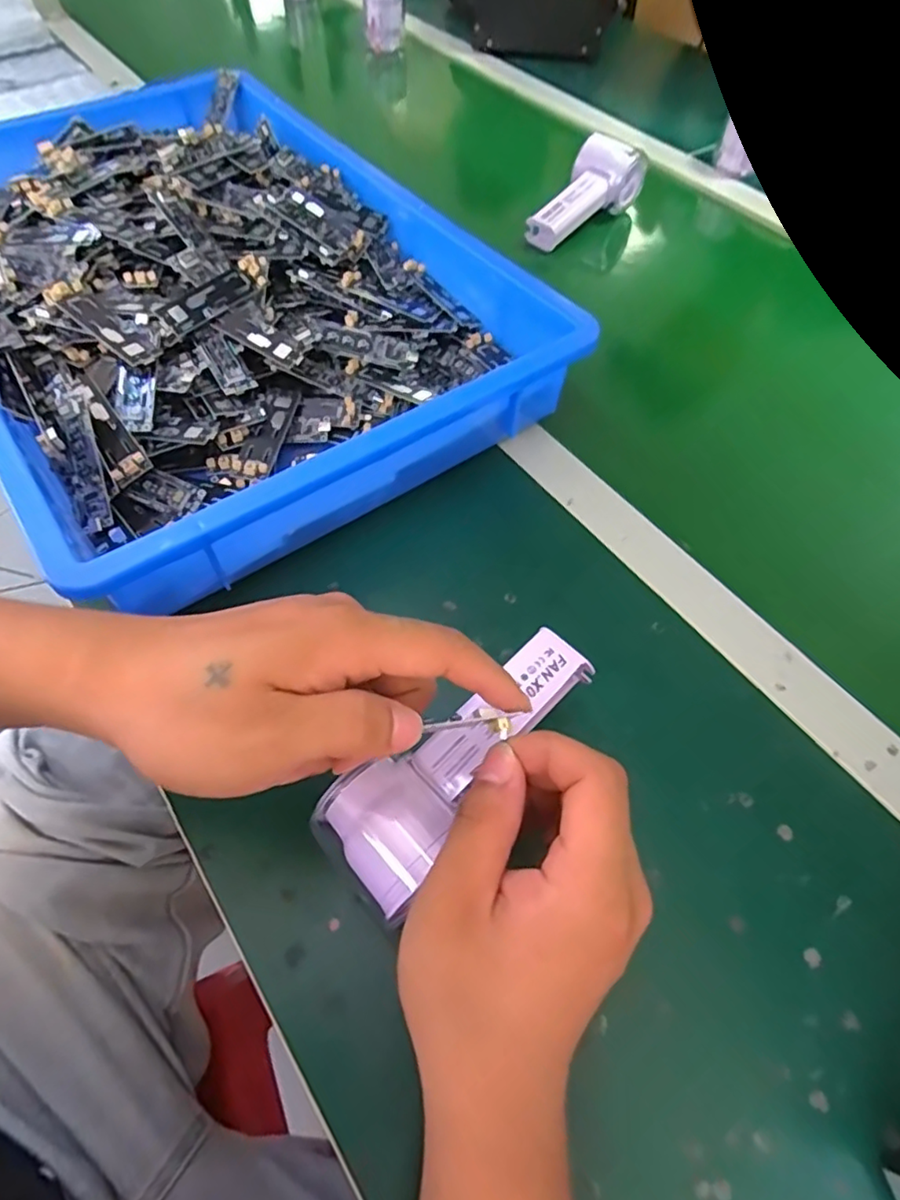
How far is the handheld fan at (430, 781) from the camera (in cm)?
28.9
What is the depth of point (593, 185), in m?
0.586
